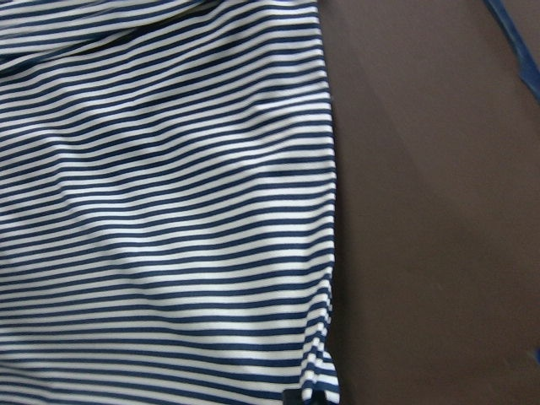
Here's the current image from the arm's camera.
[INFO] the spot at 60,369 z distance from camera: 26.8 centimetres
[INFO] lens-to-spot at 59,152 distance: 26.9 centimetres
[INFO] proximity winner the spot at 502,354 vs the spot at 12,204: The spot at 502,354
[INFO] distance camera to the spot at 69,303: 26.8 centimetres
